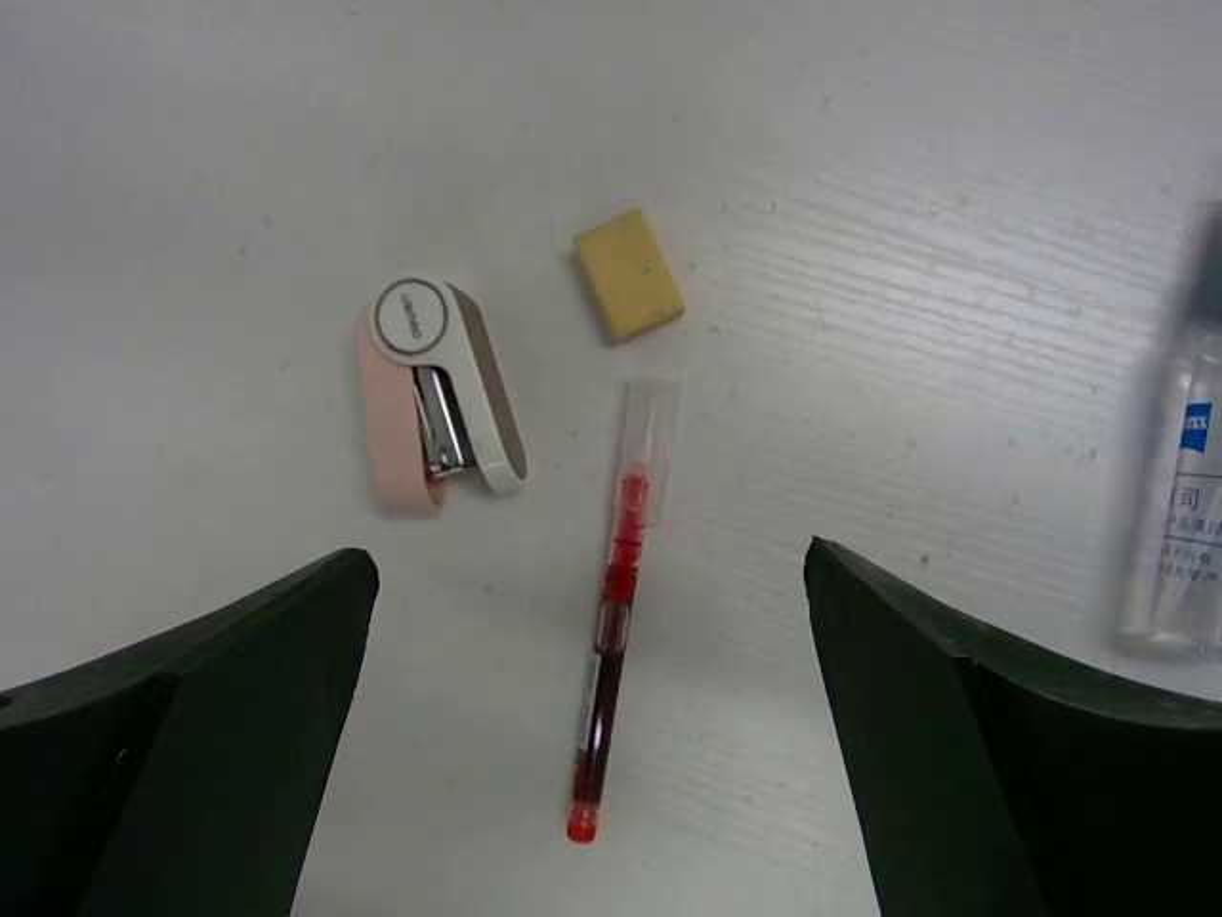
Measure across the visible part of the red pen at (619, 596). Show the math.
True span ≈ 14.0 cm
Edges: (579, 842), (656, 378)
Span in pixels = √((656 - 579)² + (842 - 378)²) = 470 px
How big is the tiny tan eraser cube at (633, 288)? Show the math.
True span ≈ 3.1 cm
Edges: (606, 225), (650, 326)
Span in pixels = √((650 - 606)² + (326 - 225)²) = 110 px
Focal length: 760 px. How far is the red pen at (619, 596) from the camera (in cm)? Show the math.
Depth = focal length · true span / span in pixels = 760 · 14.0 / 470 = 22.6 cm
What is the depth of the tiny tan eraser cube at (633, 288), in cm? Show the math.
Depth = focal length · true span / span in pixels = 760 · 3.1 / 110 = 21.4 cm
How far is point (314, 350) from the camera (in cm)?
23.2
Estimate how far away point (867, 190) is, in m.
0.220
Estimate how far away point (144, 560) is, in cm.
23.7
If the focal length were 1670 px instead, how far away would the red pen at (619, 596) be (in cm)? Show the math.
Depth = focal length · true span / span in pixels = 1670 · 14.0 / 470 = 49.7 cm
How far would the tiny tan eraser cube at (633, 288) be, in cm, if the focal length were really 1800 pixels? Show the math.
Depth = focal length · true span / span in pixels = 1800 · 3.1 / 110 = 50.7 cm
